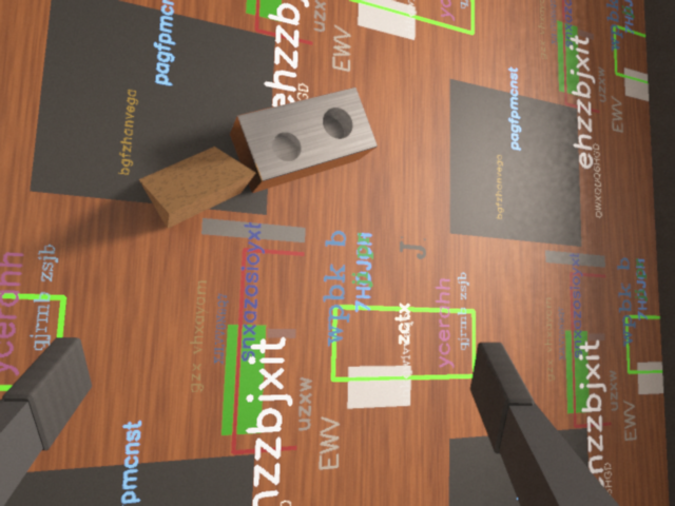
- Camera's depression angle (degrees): 68
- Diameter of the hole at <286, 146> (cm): 2.0
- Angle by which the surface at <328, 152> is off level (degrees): 0
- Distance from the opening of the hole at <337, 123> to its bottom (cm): 1.7
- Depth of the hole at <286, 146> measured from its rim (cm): 0.9
